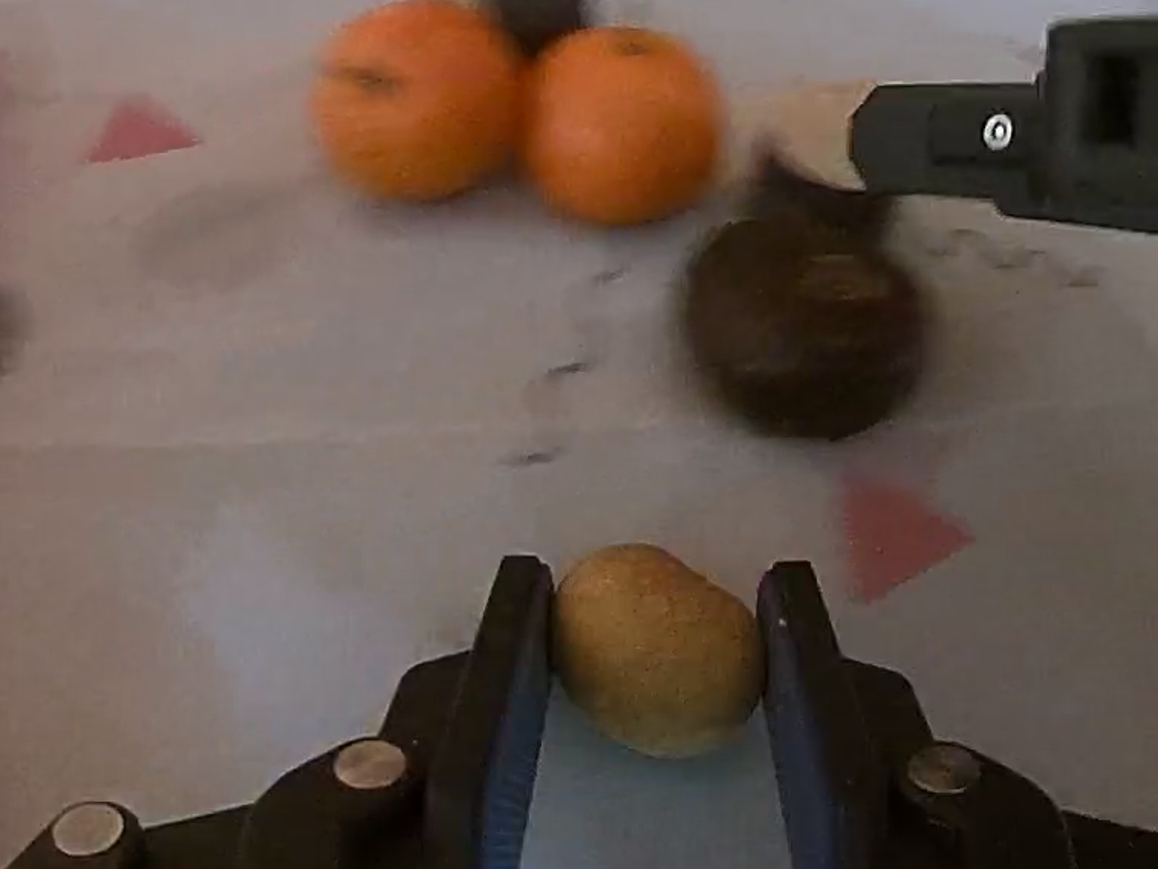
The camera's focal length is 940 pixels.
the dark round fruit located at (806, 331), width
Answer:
I'd say 41 millimetres.
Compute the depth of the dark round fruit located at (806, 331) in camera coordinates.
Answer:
The dark round fruit located at (806, 331) sits about 145 millimetres away.
